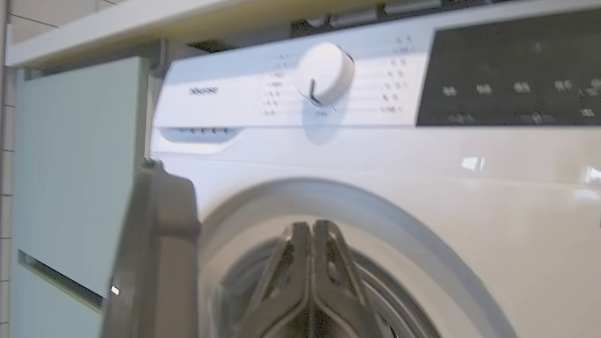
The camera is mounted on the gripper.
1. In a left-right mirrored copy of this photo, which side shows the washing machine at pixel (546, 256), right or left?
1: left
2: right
1
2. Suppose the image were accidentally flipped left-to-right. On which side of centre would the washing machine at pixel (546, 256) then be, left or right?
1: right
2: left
2
